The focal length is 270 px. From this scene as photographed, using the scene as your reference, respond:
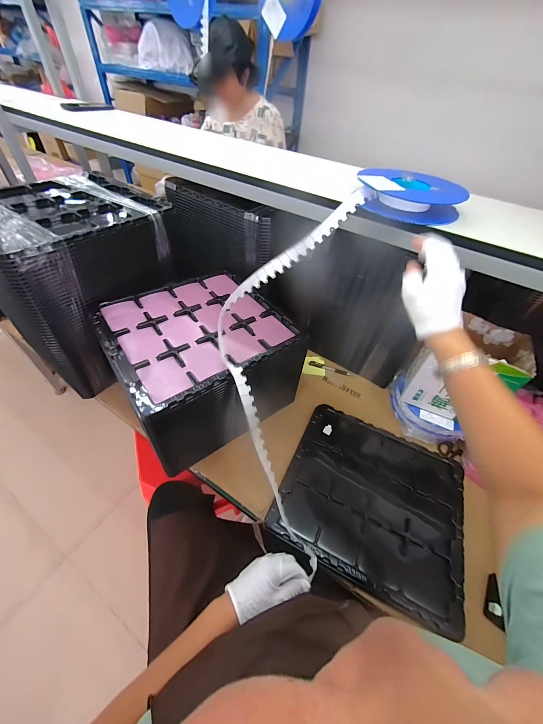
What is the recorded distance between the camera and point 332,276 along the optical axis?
0.729 meters

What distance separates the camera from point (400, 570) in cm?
51.6

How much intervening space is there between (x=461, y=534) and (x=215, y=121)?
1.816m

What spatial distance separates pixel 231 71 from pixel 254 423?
1.424 m

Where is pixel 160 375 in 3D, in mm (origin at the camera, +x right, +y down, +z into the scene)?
(-210, 25, 515)

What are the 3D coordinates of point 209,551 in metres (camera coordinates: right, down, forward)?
(-0.133, 0.407, 0.587)

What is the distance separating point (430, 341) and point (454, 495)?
482 mm

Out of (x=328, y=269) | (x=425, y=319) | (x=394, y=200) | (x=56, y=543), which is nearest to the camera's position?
(x=425, y=319)

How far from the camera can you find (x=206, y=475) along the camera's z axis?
2.057 feet

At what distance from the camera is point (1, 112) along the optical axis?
0.935m

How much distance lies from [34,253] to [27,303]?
91 mm

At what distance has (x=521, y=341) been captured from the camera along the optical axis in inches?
24.29

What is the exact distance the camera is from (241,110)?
1234 millimetres

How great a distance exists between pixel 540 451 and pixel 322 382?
56.4 cm

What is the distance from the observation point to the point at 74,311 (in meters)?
0.585

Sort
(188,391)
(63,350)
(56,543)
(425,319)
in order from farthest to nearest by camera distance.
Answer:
1. (56,543)
2. (63,350)
3. (188,391)
4. (425,319)

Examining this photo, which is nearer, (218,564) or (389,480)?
(218,564)

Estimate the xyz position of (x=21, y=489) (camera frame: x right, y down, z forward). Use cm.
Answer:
(-114.7, 58.3, 125.6)

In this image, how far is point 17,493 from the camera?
4.074 feet

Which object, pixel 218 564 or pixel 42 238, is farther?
pixel 218 564

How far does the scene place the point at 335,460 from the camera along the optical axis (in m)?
0.657

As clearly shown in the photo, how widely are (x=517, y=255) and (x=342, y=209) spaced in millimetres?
307

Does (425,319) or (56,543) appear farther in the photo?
(56,543)
